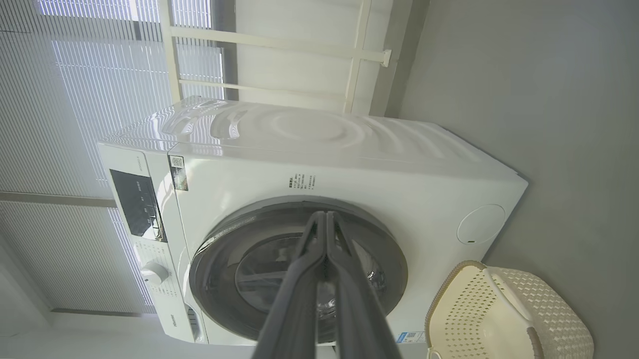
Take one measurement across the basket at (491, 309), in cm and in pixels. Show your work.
Actual size ≈ 25.9 cm
Edge pixels: (429, 309), (572, 309)
Size in the image = 572 - 429 = 143 px
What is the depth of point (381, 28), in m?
1.090
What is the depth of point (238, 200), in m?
0.447
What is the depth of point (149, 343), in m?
1.798
